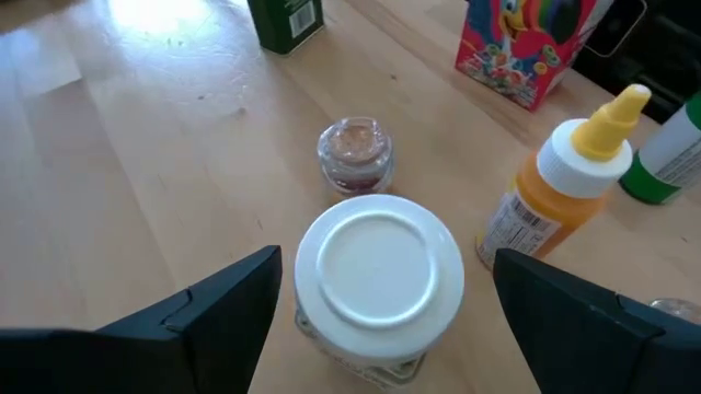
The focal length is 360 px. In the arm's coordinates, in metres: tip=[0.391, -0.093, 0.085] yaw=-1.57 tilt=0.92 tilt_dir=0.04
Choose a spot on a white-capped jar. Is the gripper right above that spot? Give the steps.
White-capped jar: pixel (378, 264)
Spot straight below the gripper: (386, 262)
Gap right in the image ~ -0.003 m
Gap up in the image ~ -0.007 m
Image right, in the arm's axes = (cos(yaw), sin(yaw)) = (cos(-1.57), sin(-1.57)) = (0.001, -1.000)
Image up, in the arm's axes = (-sin(yaw), cos(yaw)) = (1.000, 0.001)
Move = gap right * image right + gap up * image up = -0.003 * (0.001, -1.000) + (-0.007) * (1.000, 0.001) = (-0.007, 0.003) m
New position = tip + move = (0.391, -0.093) + (-0.007, 0.003) = (0.384, -0.090) m
Distance to move = sqrt((-0.007)**2 + 0.003**2) = 0.008 m
Lined up (within 0.02 m)? 0.008 < 0.02, so yes
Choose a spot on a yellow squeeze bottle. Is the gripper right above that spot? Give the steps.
Yellow squeeze bottle: pixel (567, 174)
Spot straight below the gripper: (386, 262)
Gap right in the image ~ 0.066 m
Gap up in the image ~ 0.032 m
Image right, in the arm's axes = (cos(yaw), sin(yaw)) = (cos(-1.57), sin(-1.57)) = (0.001, -1.000)
Image up, in the arm's axes = (-sin(yaw), cos(yaw)) = (1.000, 0.001)
Move = gap right * image right + gap up * image up = 0.066 * (0.001, -1.000) + 0.032 * (1.000, 0.001) = (0.032, -0.066) m
New position = tip + move = (0.391, -0.093) + (0.032, -0.066) = (0.423, -0.159) m
Distance to move = sqrt(0.032**2 + (-0.066)**2) = 0.073 m
Lined up (within 0.02 m)? 0.073 >= 0.02, so no
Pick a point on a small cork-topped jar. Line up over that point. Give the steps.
Small cork-topped jar: pixel (356, 154)
Spot straight below the gripper: (386, 262)
Gap right in the image ~ -0.010 m
Gap up in the image ~ 0.070 m
Image right, in the arm's axes = (cos(yaw), sin(yaw)) = (cos(-1.57), sin(-1.57)) = (0.001, -1.000)
Image up, in the arm's axes = (-sin(yaw), cos(yaw)) = (1.000, 0.001)
Move = gap right * image right + gap up * image up = -0.010 * (0.001, -1.000) + 0.070 * (1.000, 0.001) = (0.070, 0.010) m
New position = tip + move = (0.391, -0.093) + (0.070, 0.010) = (0.461, -0.083) m
Distance to move = sqrt(0.070**2 + 0.010**2) = 0.071 m
Lined up already (within 0.02 m)? 0.071 >= 0.02, so no
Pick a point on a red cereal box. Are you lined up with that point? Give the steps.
Red cereal box: pixel (524, 34)
Spot straight below the gripper: (386, 262)
Gap right in the image ~ 0.098 m
Gap up in the image ~ 0.168 m
Image right, in the arm's axes = (cos(yaw), sin(yaw)) = (cos(-1.57), sin(-1.57)) = (0.001, -1.000)
Image up, in the arm's axes = (-sin(yaw), cos(yaw)) = (1.000, 0.001)
Move = gap right * image right + gap up * image up = 0.098 * (0.001, -1.000) + 0.168 * (1.000, 0.001) = (0.168, -0.098) m
New position = tip + move = (0.391, -0.093) + (0.168, -0.098) = (0.559, -0.191) m
Distance to move = sqrt(0.168**2 + (-0.098)**2) = 0.194 m
Lined up (within 0.02 m)? 0.194 >= 0.02, so no
